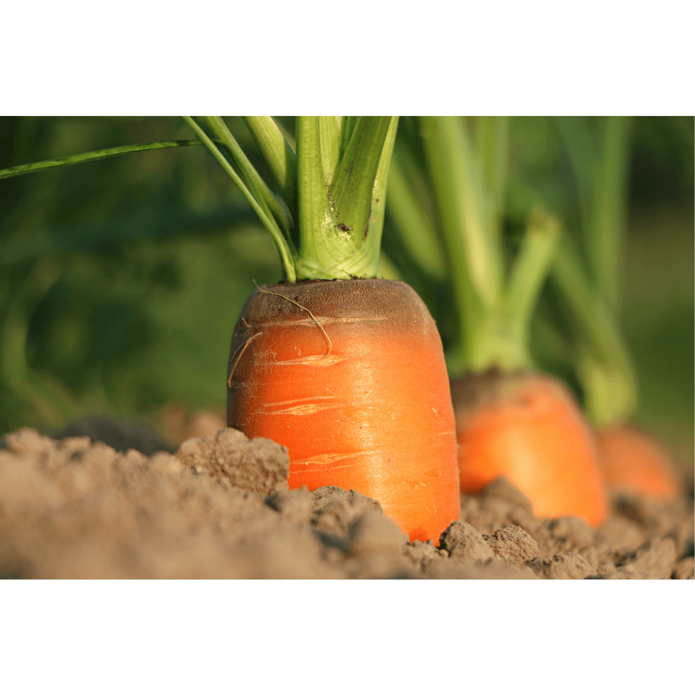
The green carrot stem seen at (609, 210) has a width of 1.1cm.
The orange carrot root seen at (352, 395) is roughly 3.4cm across.
Measured from the camera, the farther of the carrot seen at (495, 322) and the orange carrot root seen at (352, 395) is the carrot.
The camera sees the green carrot stem seen at (609, 210) at a depth of 30.2cm.
